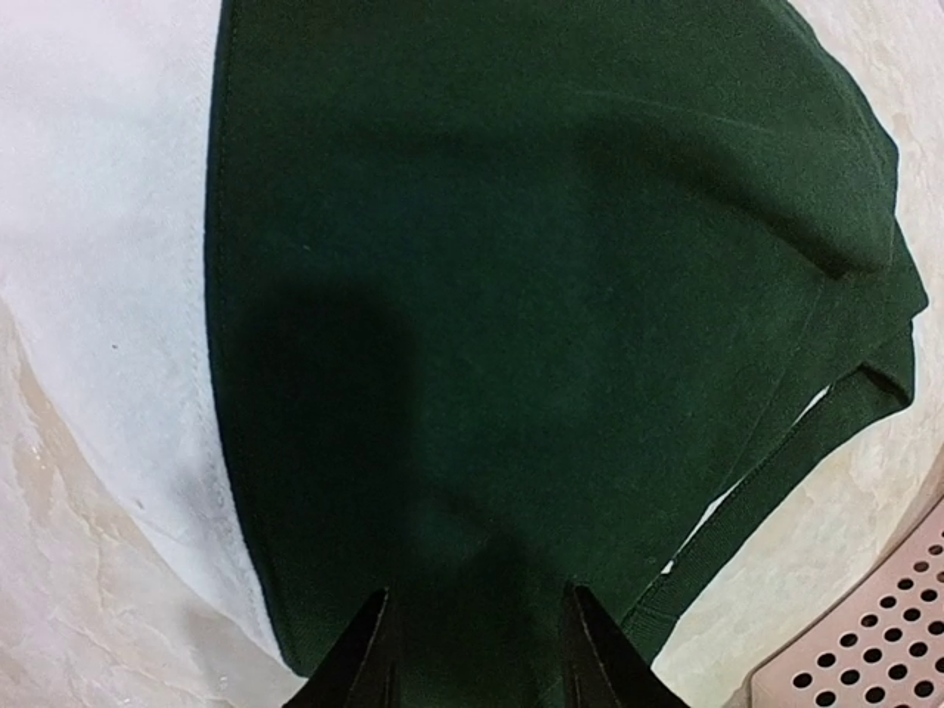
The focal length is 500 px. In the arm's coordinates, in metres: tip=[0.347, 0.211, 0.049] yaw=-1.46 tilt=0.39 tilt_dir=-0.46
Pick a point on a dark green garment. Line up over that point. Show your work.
Dark green garment: pixel (549, 257)
Where the gripper would land: (454, 545)
Error right in the picture ≈ 0.026 m
Error up in the picture ≈ 0.073 m
Picture right, in the arm's axes = (cos(yaw), sin(yaw)) = (cos(-1.46), sin(-1.46)) = (0.111, -0.994)
Picture up, in the arm's axes = (-sin(yaw), cos(yaw)) = (0.994, 0.111)
Move = error right × picture right + error up × picture up = 0.026 × (0.111, -0.994) + 0.073 × (0.994, 0.111) = (0.075, -0.018) m
Goal = tip + move = (0.347, 0.211) + (0.075, -0.018) = (0.422, 0.193) m
Length of the move = √(0.075² + (-0.018)²) = 0.077 m
Lined up before moving (within 0.02 m)? 0.077 ≥ 0.02, so no
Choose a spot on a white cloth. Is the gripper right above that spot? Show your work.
White cloth: pixel (106, 80)
Where the gripper would land: (454, 545)
Error right in the picture ≈ -0.085 m
Error up in the picture ≈ 0.122 m
Picture right, in the arm's axes = (cos(yaw), sin(yaw)) = (cos(-1.46), sin(-1.46)) = (0.111, -0.994)
Picture up, in the arm's axes = (-sin(yaw), cos(yaw)) = (0.994, 0.111)
Move = error right × picture right + error up × picture up = -0.085 × (0.111, -0.994) + 0.122 × (0.994, 0.111) = (0.112, 0.098) m
Goal = tip + move = (0.347, 0.211) + (0.112, 0.098) = (0.459, 0.309) m
Length of the move = √(0.112² + 0.098²) = 0.149 m
Lined up (within 0.02 m)? 0.149 ≥ 0.02, so no
